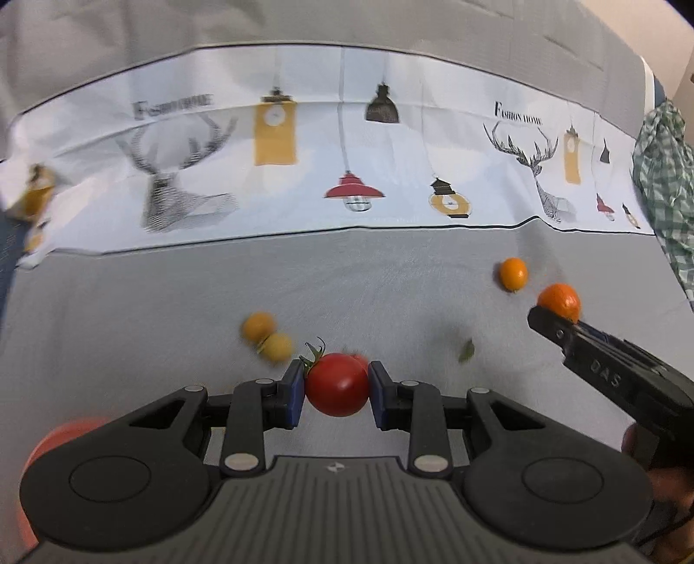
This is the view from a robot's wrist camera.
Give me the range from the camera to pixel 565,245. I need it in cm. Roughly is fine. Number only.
42
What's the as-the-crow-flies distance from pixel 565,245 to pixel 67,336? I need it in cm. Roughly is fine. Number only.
68
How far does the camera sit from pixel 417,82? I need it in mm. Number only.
430
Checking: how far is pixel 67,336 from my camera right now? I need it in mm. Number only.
244
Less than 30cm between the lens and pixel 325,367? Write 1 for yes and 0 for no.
1
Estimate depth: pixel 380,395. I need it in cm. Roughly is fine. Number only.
11
